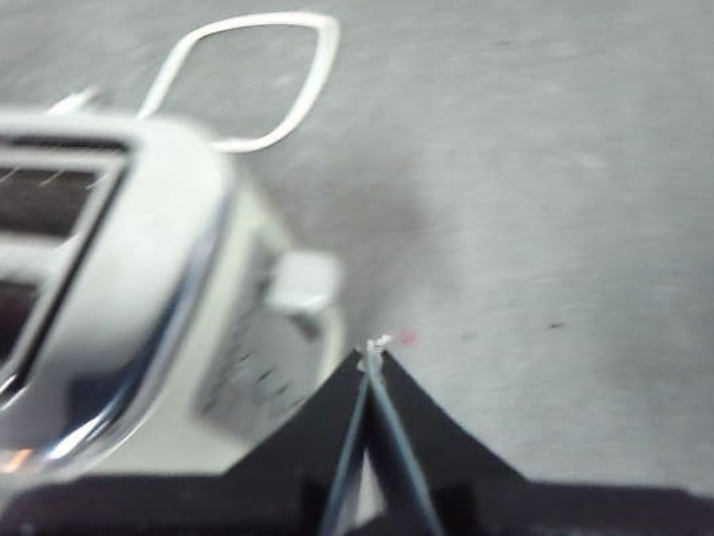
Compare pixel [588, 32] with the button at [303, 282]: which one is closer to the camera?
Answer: Looks like the button at [303, 282].
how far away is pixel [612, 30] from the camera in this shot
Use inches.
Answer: It's roughly 18.0 inches from the lens.
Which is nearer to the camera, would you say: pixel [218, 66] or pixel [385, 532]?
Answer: Pixel [385, 532] is closer to the camera.
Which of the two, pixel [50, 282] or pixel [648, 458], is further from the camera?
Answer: It would be pixel [648, 458].
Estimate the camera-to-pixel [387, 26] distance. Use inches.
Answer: Somewhere near 20.5 inches.
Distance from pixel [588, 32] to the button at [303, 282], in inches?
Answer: Just about 13.6 inches.
